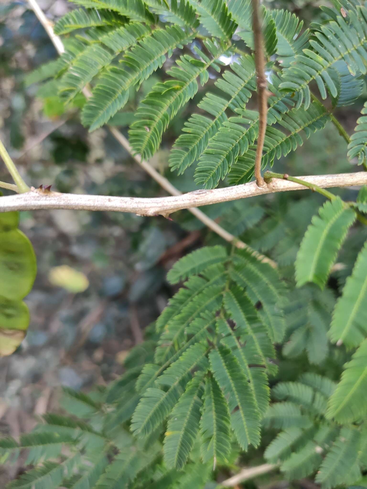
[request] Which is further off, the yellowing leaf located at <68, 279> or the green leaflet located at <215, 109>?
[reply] yellowing leaf
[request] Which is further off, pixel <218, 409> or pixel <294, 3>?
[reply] pixel <294, 3>
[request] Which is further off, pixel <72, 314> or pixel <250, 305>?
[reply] pixel <72, 314>
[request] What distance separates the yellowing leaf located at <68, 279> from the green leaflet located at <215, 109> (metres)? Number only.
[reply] 0.255
